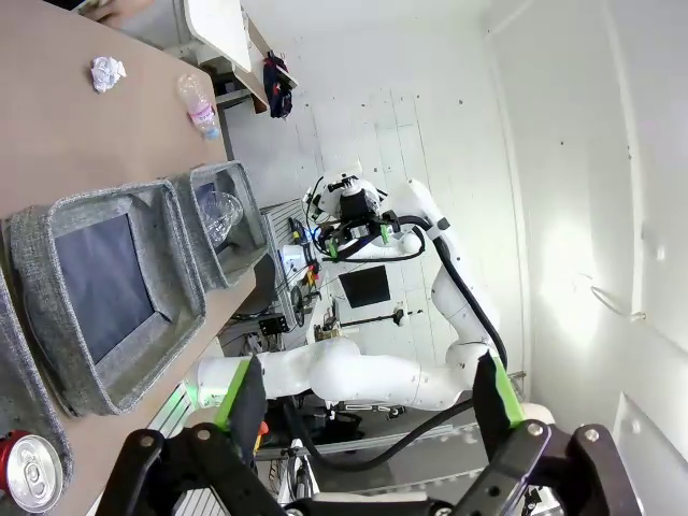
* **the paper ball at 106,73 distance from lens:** 0.43 m
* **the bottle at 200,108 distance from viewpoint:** 0.76 m
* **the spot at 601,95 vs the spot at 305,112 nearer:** the spot at 601,95
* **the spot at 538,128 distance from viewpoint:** 2.57 m
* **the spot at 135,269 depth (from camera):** 0.51 m
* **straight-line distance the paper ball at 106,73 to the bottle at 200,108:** 0.34 m
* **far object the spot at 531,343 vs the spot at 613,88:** the spot at 531,343
